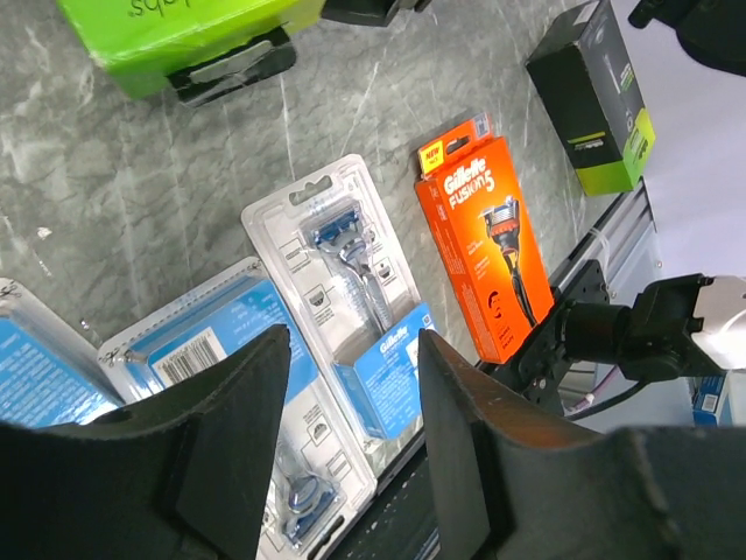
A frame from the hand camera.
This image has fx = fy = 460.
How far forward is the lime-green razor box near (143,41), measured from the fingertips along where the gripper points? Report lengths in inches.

3.8

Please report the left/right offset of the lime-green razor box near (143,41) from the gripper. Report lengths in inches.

left: 3.2

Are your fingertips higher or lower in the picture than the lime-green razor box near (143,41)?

lower

